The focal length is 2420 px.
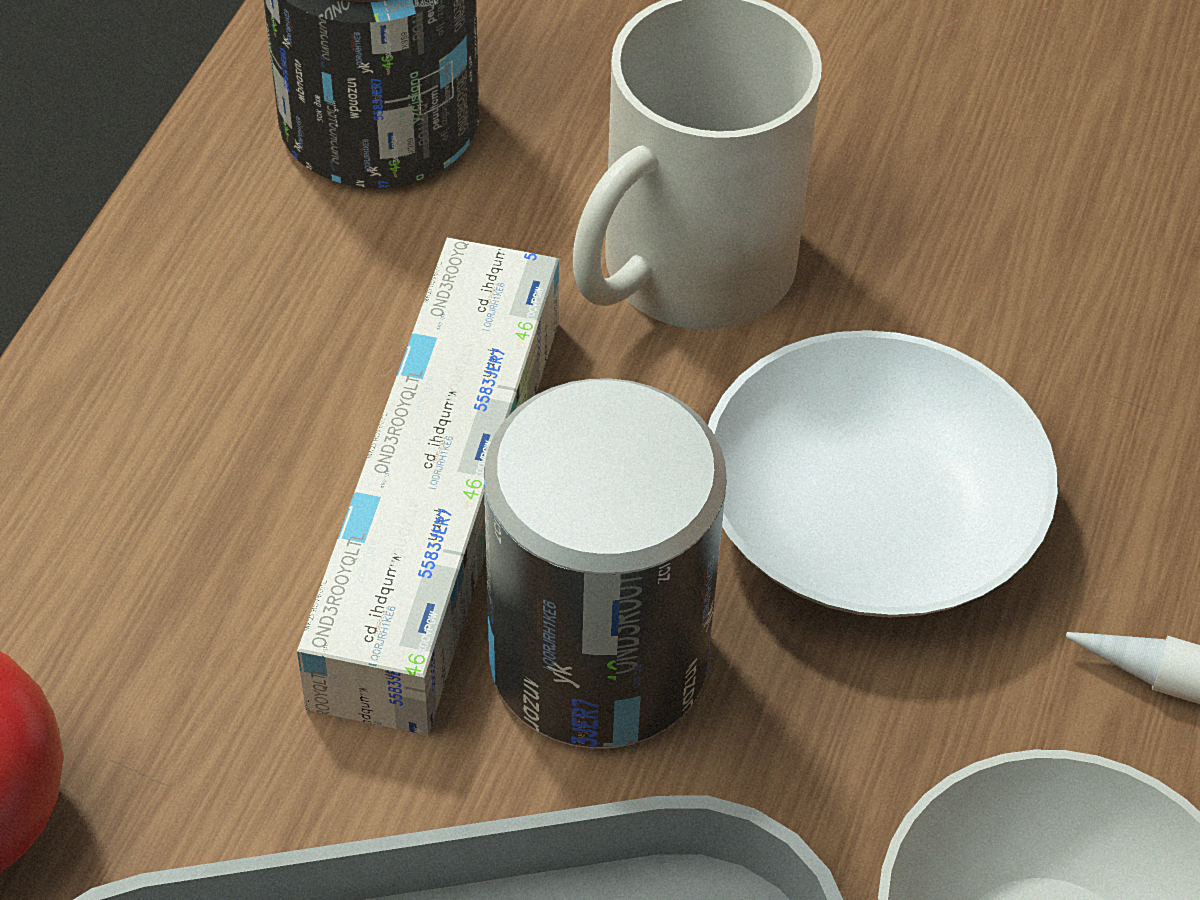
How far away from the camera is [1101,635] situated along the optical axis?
0.816 metres

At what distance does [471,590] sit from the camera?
0.831m

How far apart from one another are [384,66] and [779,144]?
0.155 meters

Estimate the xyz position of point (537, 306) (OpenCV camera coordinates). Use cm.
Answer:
(-2.2, -5.1, 86.7)

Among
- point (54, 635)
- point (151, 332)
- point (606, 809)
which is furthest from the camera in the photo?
point (151, 332)

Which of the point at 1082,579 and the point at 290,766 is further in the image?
the point at 1082,579

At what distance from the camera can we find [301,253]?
3.054ft

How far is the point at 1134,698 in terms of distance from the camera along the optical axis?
0.816 metres

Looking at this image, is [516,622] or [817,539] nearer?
[516,622]

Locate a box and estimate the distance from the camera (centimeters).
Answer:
(428,491), 81.6 centimeters

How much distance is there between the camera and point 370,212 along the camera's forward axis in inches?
37.19

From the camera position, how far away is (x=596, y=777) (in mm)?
793

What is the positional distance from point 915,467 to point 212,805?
27.6 cm

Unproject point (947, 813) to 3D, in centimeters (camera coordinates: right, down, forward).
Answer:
(10.9, 11.4, 75.6)

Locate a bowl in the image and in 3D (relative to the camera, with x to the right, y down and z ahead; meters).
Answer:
(882, 473), at (0.101, 0.008, 0.867)

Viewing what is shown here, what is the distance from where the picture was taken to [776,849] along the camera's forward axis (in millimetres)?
750

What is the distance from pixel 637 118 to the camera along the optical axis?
0.841 metres

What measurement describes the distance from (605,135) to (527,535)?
0.297 metres

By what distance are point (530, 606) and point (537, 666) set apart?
3.2 cm
